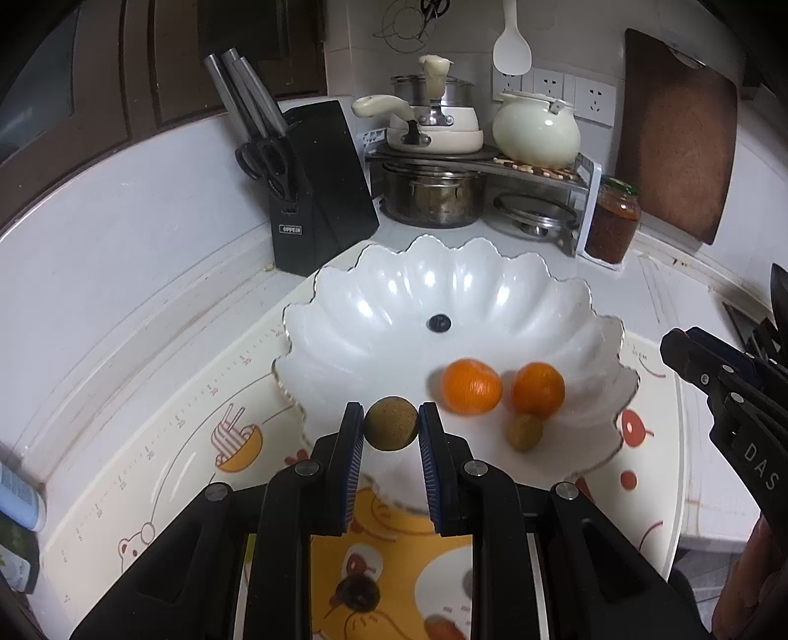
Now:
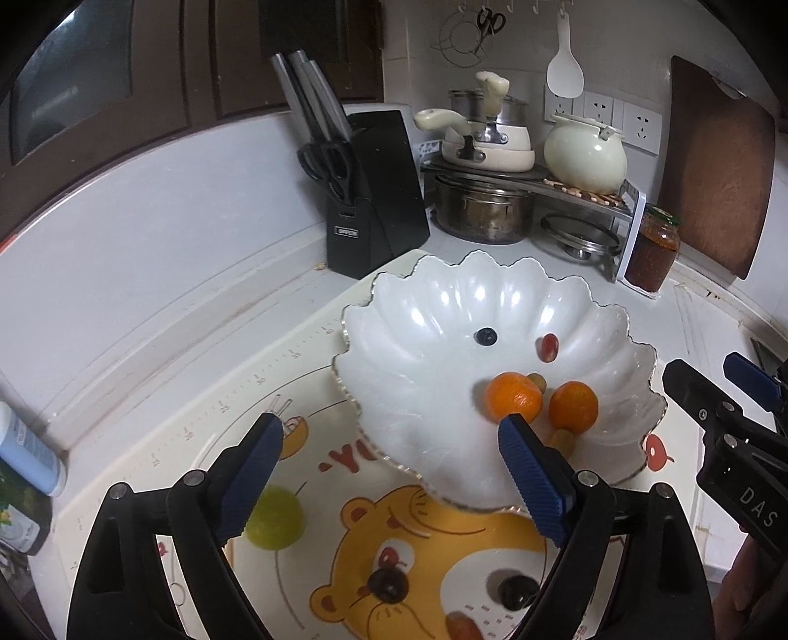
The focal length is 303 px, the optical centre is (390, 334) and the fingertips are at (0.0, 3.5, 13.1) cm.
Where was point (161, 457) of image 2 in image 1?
[127, 480]
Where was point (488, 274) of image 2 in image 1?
[437, 258]
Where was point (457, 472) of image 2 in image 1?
[412, 471]
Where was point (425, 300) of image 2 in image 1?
[372, 291]
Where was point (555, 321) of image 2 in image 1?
[511, 300]
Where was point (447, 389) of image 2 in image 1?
[400, 381]
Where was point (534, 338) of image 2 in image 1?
[491, 321]
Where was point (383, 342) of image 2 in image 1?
[328, 339]
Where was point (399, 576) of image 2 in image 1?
[369, 583]
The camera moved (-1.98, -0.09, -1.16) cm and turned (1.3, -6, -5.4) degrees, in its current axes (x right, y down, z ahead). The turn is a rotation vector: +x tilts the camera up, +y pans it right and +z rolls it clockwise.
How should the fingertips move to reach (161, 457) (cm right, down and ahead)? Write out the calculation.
Same point in image 1: (127, 480)
Lens distortion: too large to triangulate
Depth by eye ≈ 21.9 cm
Right of the camera ≈ -22.7 cm
Down from the camera ≈ 12.2 cm
Offset = (right, down, depth) - fingertips = (-22.7, 12.2, 21.9) - (0.0, 3.5, 13.1) = (-22.7, 8.7, 8.8) cm
If I closed now, would that point be between the fingertips? no
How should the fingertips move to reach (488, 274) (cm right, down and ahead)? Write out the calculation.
Same point in image 1: (437, 258)
Lens distortion: too large to triangulate
Depth by eye ≈ 33.0 cm
Right of the camera ≈ 11.3 cm
Down from the camera ≈ -6.9 cm
Offset = (right, down, depth) - fingertips = (11.3, -6.9, 33.0) - (0.0, 3.5, 13.1) = (11.3, -10.4, 19.9) cm
If I closed now, would that point be between the fingertips? no
